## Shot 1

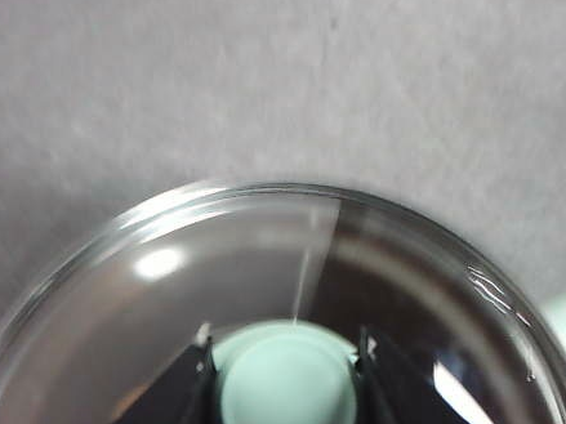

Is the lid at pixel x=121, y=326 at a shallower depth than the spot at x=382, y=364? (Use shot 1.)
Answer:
No.
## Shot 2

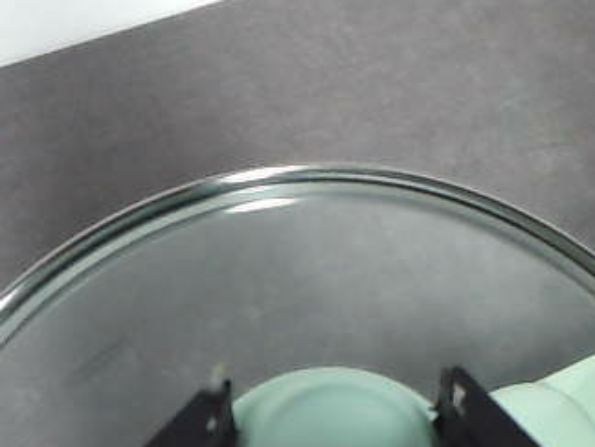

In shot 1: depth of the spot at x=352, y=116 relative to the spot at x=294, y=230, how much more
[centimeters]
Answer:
About 20.2 cm.
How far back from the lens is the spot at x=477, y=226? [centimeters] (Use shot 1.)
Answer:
About 34.6 cm.
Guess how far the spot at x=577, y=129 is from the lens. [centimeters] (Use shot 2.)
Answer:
About 50.0 cm.
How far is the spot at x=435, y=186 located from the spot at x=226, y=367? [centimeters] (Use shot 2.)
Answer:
About 13.9 cm.
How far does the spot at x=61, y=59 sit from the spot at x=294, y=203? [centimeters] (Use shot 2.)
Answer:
About 38.1 cm.
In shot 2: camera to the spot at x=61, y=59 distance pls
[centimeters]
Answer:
About 52.1 cm.
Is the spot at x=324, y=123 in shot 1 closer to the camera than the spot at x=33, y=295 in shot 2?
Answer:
No.
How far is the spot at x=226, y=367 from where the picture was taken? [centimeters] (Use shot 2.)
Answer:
About 29.6 cm.
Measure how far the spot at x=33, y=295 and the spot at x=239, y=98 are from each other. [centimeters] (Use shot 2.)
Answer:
About 35.0 cm.
